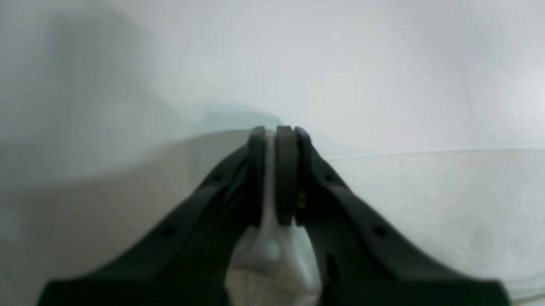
(1) Find the depth of point 38,83.
Solution: 13.5 cm.
(2) How far is point 10,149 from me, looking through this camera?
Solution: 14.3 cm.
(3) Quick one: depth of point 282,121?
Solution: 12.0 cm.
